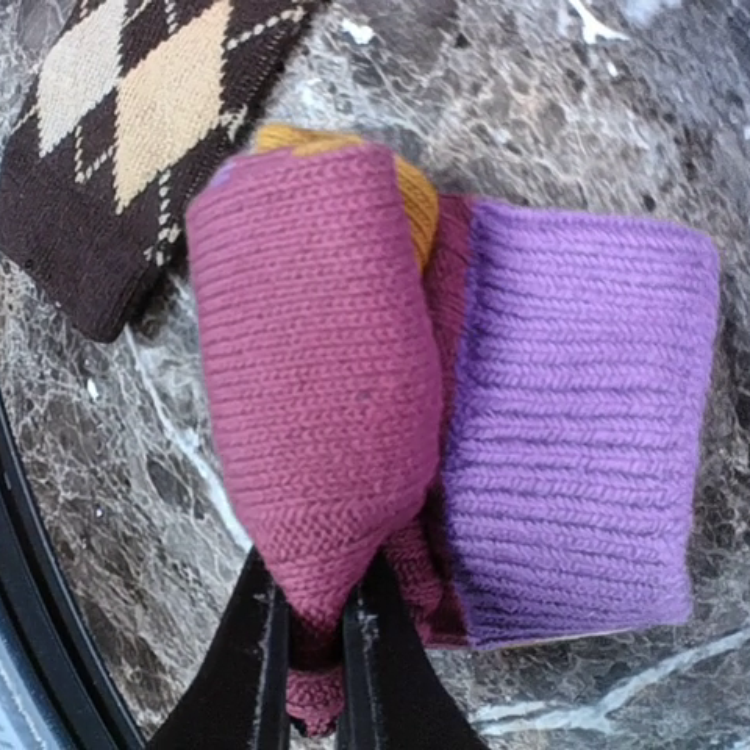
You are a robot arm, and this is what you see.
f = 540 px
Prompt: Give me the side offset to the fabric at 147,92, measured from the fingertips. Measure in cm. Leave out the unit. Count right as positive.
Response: -3.9

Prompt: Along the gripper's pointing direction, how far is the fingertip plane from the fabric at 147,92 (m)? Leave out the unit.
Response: 0.076

